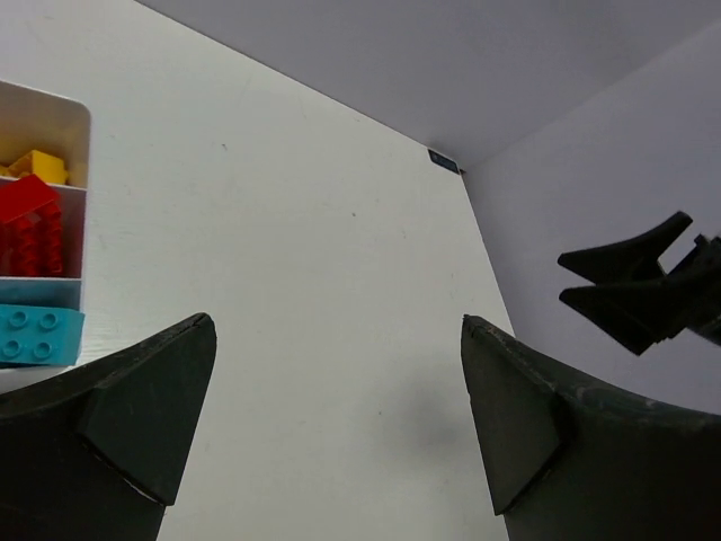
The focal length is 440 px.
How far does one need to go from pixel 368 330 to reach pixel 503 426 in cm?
46.4

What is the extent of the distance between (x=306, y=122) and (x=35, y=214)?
1.548ft

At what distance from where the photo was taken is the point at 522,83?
782 millimetres

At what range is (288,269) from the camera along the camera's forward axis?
1.684 feet

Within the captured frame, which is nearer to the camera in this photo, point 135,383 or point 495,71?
point 135,383

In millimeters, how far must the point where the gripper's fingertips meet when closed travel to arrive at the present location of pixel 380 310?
456

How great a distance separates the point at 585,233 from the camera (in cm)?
83.8

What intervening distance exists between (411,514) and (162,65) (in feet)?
1.914

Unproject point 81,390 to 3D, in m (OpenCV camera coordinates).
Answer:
(-0.051, 0.022, 0.082)

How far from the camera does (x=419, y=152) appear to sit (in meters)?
0.867

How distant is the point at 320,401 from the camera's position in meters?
0.474

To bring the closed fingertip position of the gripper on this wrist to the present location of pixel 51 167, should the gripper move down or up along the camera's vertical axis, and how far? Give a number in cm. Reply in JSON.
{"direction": "up", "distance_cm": 8.6}

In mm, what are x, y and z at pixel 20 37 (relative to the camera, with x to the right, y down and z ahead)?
(-298, -213, 394)

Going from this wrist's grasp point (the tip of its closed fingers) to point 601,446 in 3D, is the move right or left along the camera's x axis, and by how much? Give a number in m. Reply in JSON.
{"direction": "right", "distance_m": 0.042}

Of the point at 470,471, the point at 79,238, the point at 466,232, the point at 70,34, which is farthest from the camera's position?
the point at 466,232

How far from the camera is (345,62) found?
0.656 meters

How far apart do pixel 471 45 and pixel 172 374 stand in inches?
28.13

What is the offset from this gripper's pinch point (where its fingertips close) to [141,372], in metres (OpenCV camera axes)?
(-0.042, 0.005, -0.051)

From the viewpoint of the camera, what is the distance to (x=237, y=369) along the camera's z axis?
0.420 m

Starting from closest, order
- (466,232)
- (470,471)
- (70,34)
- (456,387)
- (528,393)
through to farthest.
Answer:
(528,393), (70,34), (470,471), (456,387), (466,232)

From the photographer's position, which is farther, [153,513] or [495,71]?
[495,71]

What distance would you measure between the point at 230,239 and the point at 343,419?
0.758ft

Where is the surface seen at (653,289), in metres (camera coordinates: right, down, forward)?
(0.247, 0.012, 0.358)

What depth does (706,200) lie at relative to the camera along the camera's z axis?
0.715 m

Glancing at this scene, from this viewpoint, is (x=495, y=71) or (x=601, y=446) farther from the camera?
(x=495, y=71)

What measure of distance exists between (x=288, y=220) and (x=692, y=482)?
0.514 metres

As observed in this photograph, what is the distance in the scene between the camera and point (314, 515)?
0.418m
